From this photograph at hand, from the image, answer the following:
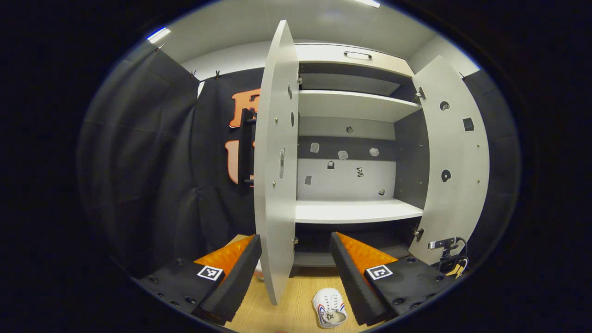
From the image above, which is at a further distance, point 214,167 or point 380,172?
point 214,167

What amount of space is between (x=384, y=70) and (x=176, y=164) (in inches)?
44.93

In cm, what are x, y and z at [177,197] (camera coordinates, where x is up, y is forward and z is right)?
(-17.8, 60.4, -64.1)

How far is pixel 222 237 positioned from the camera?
2.470 ft

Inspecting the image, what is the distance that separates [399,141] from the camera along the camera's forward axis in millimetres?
527

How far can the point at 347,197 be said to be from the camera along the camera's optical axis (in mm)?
587

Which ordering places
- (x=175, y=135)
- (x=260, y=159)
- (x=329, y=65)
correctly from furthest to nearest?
(x=175, y=135) > (x=329, y=65) > (x=260, y=159)

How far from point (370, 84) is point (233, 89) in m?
0.888

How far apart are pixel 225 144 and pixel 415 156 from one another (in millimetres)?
972

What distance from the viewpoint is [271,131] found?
16.4 cm

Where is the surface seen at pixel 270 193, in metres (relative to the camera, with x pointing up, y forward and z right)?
(-0.033, 0.167, -0.029)

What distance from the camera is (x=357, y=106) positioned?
472 mm

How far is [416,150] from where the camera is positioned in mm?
411

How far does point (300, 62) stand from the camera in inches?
16.90

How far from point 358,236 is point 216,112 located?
113.2cm

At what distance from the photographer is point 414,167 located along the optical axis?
422mm

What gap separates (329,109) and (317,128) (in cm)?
10.4

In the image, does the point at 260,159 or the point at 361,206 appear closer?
the point at 260,159

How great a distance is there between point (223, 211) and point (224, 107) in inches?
30.02

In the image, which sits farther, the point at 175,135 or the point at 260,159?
the point at 175,135

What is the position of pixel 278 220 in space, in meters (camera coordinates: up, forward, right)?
(-0.085, 0.200, -0.025)

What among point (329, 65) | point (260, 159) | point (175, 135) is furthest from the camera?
point (175, 135)

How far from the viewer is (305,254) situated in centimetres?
42.3
